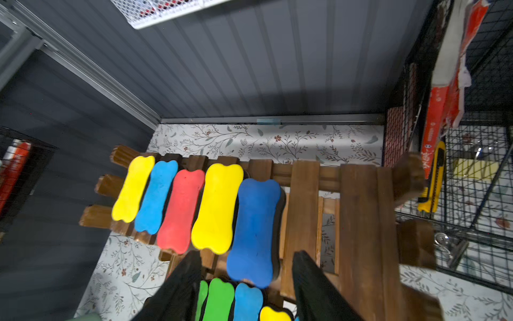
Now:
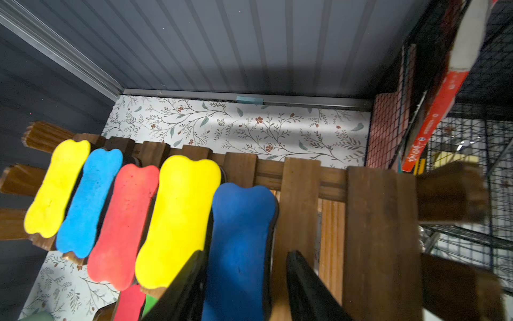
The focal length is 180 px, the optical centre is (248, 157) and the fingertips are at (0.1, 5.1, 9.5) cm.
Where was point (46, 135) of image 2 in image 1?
[123, 154]
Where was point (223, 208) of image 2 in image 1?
[245, 195]
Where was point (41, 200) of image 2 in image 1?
[123, 197]
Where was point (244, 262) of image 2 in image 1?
[259, 230]
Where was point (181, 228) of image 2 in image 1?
[219, 210]
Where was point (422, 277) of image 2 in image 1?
[397, 240]
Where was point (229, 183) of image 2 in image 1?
[249, 179]
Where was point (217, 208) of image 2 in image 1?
[241, 195]
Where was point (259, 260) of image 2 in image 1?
[269, 229]
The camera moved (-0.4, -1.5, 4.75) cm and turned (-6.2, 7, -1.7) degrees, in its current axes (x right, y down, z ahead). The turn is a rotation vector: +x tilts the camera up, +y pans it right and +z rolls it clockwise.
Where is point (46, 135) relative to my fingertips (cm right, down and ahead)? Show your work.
Same point in image 1: (123, 154)
Lens distortion: small
With the camera's turn undone = (123, 154) rotated by (6.2, -7, 1.7) degrees = (86, 129)
Parallax in x = 86 - 46 = 40 px
Pixels from centre = 86 - 248 = -162 px
Depth = (focal length * move right - pixels from centre * move ahead) / parallax = (180 * (-0.4) - (-162) * 4.75) / 40 = (-72 - (-769.5)) / 40 = 697.5 / 40 = 17.4 cm
Right of the camera = (x - centre x) * depth / focal length = (46 - 248) * 17.4 / 180 = -19.5 cm
Down from the camera = (y - centre y) * depth / focal length = (135 - 157) * 17.4 / 180 = -2.1 cm
From the fingertips = (right, down, depth) - fingertips = (-19.5, -2.1, 17.4) - (0.1, 5.1, 9.5) = (-19.6, -7.2, 7.9) cm
If I closed now, would that point be between the fingertips? no
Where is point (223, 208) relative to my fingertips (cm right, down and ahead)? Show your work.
Same point in image 1: (245, 195)
Lens distortion: small
With the camera's turn undone = (245, 195) rotated by (6.2, -7, 1.7) degrees = (222, 175)
Parallax in y = 175 - 208 = -33 px
Pixels from centre = 175 - 157 = 18 px
Depth = (focal length * move down - pixels from centre * move ahead) / parallax = (180 * (-1.5) - 18 * 4.75) / (-33) = (-270 - 85.5) / (-33) = -355.5 / (-33) = 10.8 cm
Right of the camera ≈ -1.5 cm
Down from the camera ≈ 2.9 cm
From the fingertips = (right, down, depth) - fingertips = (-1.5, 2.9, 10.8) - (0.1, 5.1, 9.5) = (-1.6, -2.2, 1.3) cm
If I closed now, would that point be between the fingertips? no
